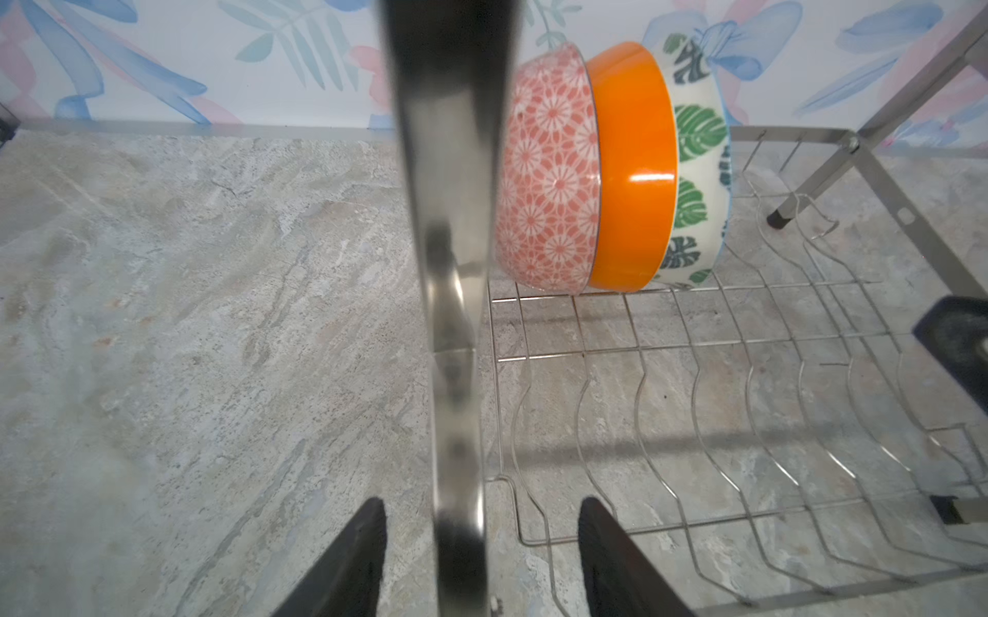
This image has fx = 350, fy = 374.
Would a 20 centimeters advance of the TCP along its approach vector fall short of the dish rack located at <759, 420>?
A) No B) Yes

A

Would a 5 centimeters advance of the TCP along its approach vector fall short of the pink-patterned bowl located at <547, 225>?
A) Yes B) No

A

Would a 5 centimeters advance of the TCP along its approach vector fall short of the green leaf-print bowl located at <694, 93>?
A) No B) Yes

B

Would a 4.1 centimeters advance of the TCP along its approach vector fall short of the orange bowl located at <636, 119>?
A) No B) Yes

B

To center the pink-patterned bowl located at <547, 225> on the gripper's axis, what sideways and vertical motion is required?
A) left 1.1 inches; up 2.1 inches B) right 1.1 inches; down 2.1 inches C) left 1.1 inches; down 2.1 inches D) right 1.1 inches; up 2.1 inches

D

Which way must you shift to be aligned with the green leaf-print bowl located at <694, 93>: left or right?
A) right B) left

A

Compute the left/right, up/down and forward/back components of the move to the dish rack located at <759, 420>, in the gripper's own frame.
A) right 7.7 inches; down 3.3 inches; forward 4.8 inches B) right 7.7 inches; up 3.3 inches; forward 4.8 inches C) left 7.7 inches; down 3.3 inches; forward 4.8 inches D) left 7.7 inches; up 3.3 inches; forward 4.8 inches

A

